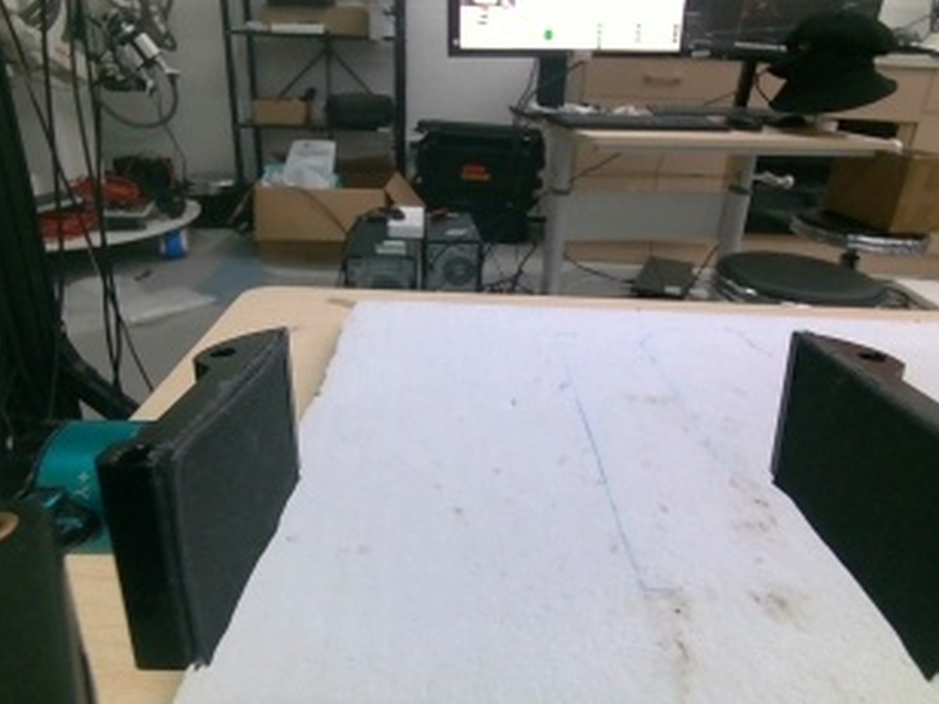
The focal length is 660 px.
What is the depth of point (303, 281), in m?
2.39
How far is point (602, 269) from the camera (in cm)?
264.5
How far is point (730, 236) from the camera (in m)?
2.04
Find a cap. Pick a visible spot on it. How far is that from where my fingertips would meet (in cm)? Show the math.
Where the fingertips would meet: at (529, 381), depth ≈ 11.4 cm
Cap: at (836, 41), depth ≈ 150.5 cm
Ahead = object depth - fingertip depth = 150.5 - 11.4 = 139.1 cm
Right of the fingertips ≈ 82.4 cm
Down from the fingertips ≈ -68.7 cm
Straight-line distance = √(ahead² + right² + down²) = √(139.1² + 82.4² + (-68.7)²) = 175.7 cm
